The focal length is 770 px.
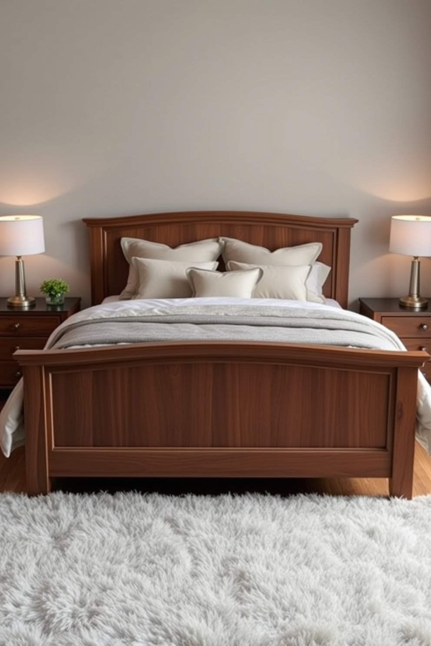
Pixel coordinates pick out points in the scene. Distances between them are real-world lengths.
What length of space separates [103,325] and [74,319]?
0.28 metres

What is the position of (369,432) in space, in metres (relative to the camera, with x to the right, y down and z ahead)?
(0.60, 0.43, 3.00)

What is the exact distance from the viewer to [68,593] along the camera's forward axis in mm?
2389

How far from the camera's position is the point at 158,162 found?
4.58 metres

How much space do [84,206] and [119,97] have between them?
0.68 meters

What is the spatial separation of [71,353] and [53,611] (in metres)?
0.96

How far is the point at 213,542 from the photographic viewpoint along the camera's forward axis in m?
2.69

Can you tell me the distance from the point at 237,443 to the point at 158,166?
216 cm

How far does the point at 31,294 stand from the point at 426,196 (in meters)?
2.49

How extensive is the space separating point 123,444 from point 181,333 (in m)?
0.51

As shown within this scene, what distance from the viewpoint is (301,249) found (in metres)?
4.45

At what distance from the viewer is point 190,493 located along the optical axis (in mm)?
3111

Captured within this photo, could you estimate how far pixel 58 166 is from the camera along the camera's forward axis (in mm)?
4590

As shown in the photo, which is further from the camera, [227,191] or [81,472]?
[227,191]

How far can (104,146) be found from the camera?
15.0 feet

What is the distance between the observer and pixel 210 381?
116 inches

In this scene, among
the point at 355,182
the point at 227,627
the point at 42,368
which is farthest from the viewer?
the point at 355,182

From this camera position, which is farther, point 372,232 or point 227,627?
point 372,232

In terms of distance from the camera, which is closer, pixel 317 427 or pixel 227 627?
pixel 227 627

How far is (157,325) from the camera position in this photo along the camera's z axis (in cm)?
336

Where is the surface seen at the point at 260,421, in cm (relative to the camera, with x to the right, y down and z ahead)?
(17, 38, 299)

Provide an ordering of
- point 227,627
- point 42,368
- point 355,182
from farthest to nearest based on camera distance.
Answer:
point 355,182
point 42,368
point 227,627

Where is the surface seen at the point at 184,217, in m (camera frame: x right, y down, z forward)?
(-0.18, -0.63, 4.57)
